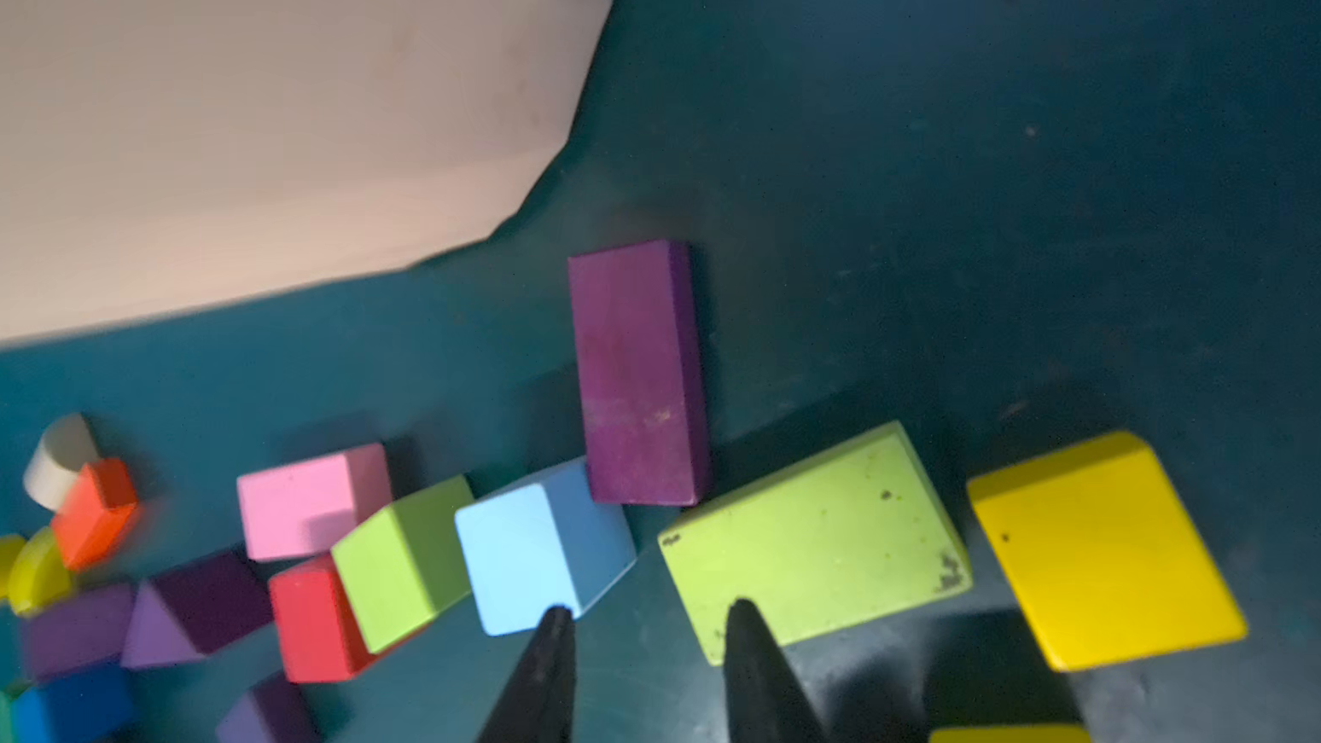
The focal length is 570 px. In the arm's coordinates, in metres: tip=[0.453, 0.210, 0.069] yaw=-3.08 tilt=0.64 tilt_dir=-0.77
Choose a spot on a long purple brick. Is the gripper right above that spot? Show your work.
Long purple brick: pixel (630, 287)
Going straight down, the gripper lands at: (713, 564)
Gap right in the picture ≈ -0.023 m
Gap up in the picture ≈ 0.057 m
Picture right, in the arm's axes = (cos(yaw), sin(yaw)) = (cos(-3.08), sin(-3.08)) = (-0.998, -0.062)
Picture up, in the arm's axes = (-sin(yaw), cos(yaw)) = (0.062, -0.998)
Move = gap right × picture right + gap up × picture up = -0.023 × (-0.998, -0.062) + 0.057 × (0.062, -0.998) = (0.026, -0.055) m
New position = tip + move = (0.453, 0.210) + (0.026, -0.055) = (0.479, 0.155) m
Distance to move = √(0.026² + (-0.055)²) = 0.061 m
Lined up (within 0.02 m)? 0.061 ≥ 0.02, so no
